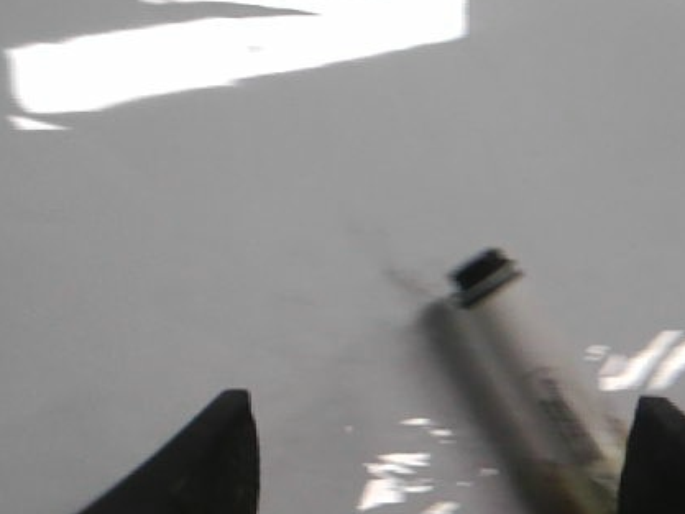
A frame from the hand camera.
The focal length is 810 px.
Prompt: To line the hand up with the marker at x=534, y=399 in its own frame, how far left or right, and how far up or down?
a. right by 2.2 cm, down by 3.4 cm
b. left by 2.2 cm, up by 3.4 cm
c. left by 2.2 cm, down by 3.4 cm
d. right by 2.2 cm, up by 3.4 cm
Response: a

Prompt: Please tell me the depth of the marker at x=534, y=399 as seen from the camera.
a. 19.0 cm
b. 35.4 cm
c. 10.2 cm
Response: a

